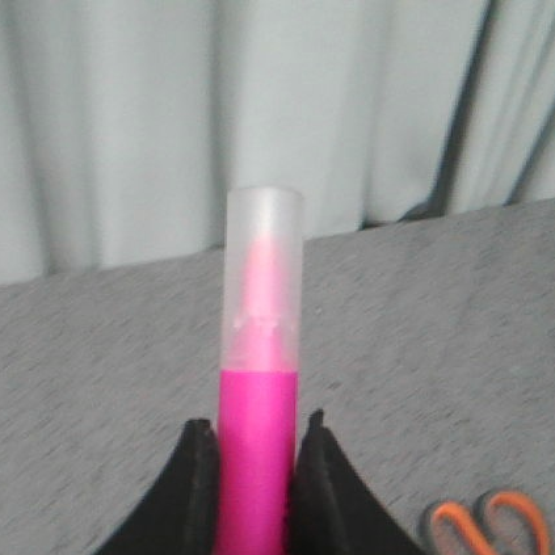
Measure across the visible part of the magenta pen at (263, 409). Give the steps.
True size ≈ 1.4 cm
Edge pixels: (218, 407), (297, 411)
Apparent size = √((297 − 218)² + (411 − 407)²) = 79 px
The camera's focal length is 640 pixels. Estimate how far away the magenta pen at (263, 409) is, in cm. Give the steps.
Distance from the camera = focal length × true size ÷ apparent size = 640 × 1.4 ÷ 79 = 11.3 cm
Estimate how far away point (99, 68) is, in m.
0.411
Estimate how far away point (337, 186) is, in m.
0.556
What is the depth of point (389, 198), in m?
0.644
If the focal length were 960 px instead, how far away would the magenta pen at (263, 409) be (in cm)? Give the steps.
Distance from the camera = focal length × true size ÷ apparent size = 960 × 1.4 ÷ 79 = 17.0 cm
